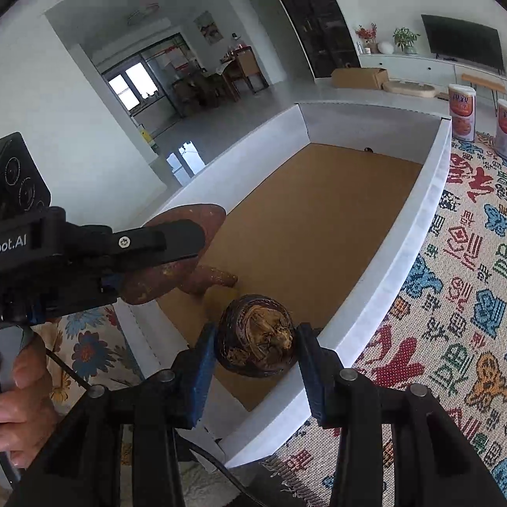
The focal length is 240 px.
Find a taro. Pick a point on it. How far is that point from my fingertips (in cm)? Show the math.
Where the fingertips would meet: at (257, 334), depth ≈ 12.9 cm
Taro: at (257, 336), depth ≈ 10.9 cm
Ahead = object depth - fingertip depth = 10.9 - 12.9 = -2.0 cm
Right of the fingertips ≈ 0.0 cm
Down from the fingertips ≈ -0.4 cm
Total distance = √(ahead² + right² + down²) = √((-2.0)² + 0.0² + (-0.4)²) = 2.0 cm
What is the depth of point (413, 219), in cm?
15.2
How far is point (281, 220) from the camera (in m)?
0.351
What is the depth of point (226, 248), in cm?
36.3
